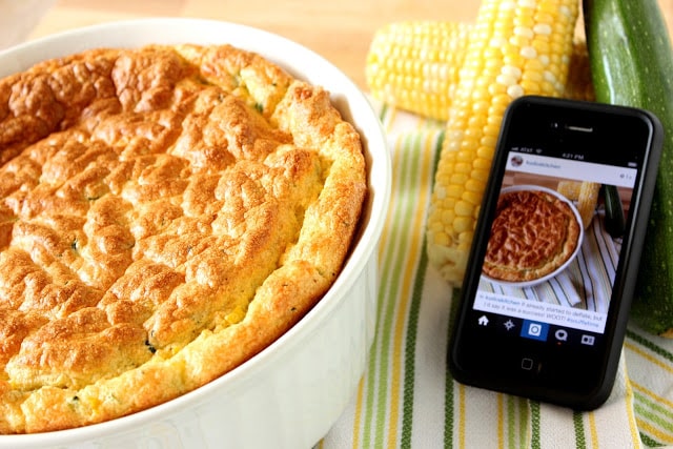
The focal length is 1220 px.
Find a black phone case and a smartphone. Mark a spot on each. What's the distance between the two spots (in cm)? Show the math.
Black phone case: pixel (618, 285), depth ≈ 45.1 cm
Smartphone: pixel (557, 251), depth ≈ 46.4 cm
Offset across the image ≈ 2.4 cm
Depth offset = 46.4 - 45.1 = 1.3 cm
Distance = sqrt(offset across the image^2 + depth offset^2) = sqrt(2.4^2 + 1.3^2) = 2.7 cm
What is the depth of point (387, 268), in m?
0.504
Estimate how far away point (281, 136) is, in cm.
44.9
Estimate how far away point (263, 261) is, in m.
0.402
